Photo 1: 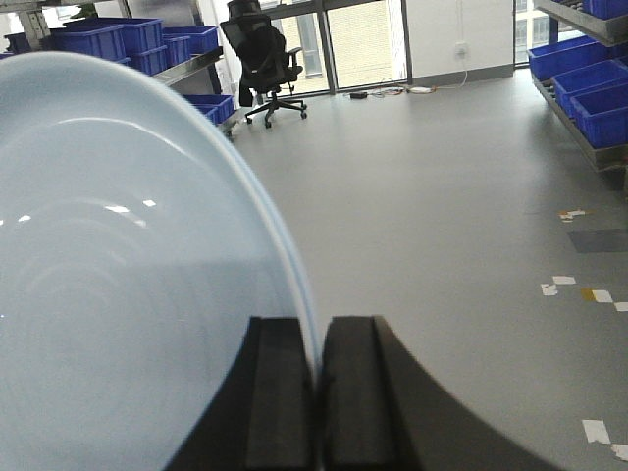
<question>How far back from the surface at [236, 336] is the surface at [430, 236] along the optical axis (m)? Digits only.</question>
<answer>1.94</answer>
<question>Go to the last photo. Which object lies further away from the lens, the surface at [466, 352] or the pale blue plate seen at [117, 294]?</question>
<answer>surface at [466, 352]</answer>
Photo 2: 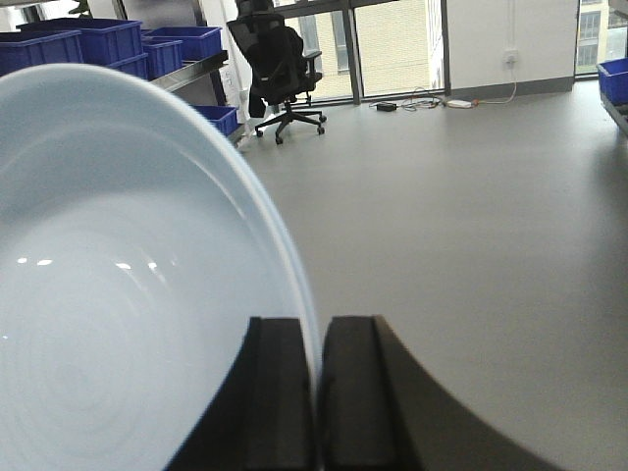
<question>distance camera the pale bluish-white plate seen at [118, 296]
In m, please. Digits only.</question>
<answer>0.17</answer>
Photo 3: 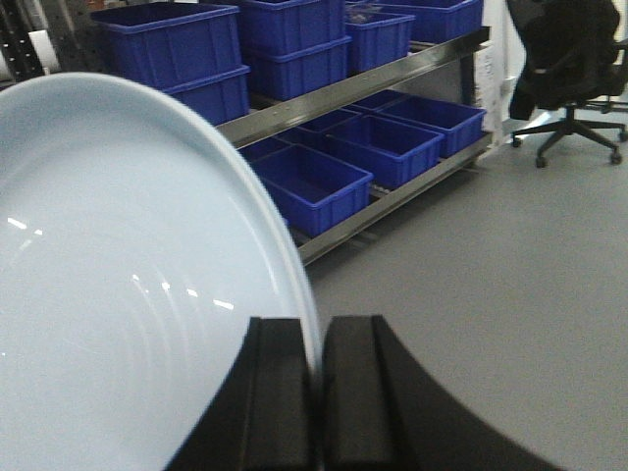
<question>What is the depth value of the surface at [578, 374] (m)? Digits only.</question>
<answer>1.38</answer>
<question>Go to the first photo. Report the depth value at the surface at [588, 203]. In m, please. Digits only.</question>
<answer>2.10</answer>
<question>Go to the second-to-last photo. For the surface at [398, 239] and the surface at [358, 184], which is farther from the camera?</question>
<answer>surface at [358, 184]</answer>
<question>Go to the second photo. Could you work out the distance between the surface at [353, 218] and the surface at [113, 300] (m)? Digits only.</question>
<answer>2.22</answer>
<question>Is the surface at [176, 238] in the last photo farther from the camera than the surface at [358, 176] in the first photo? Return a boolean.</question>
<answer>False</answer>
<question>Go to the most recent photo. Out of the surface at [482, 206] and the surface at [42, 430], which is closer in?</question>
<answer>surface at [42, 430]</answer>
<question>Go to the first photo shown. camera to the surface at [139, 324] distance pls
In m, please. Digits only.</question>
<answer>0.17</answer>
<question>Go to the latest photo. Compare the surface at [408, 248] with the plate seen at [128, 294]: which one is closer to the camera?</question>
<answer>plate seen at [128, 294]</answer>
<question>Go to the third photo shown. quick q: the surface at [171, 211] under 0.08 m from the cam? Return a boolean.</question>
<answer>False</answer>
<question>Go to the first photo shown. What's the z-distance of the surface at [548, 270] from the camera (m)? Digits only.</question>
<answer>1.73</answer>
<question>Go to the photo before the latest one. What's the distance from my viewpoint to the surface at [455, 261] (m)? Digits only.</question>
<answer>1.90</answer>
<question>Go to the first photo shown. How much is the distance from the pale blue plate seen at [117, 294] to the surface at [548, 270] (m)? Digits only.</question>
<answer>1.81</answer>
